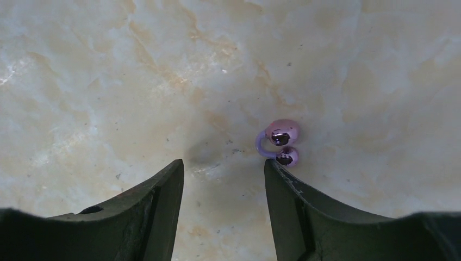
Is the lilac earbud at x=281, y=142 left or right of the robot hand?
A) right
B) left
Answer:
A) right
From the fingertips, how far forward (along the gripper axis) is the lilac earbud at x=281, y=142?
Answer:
0.005 metres
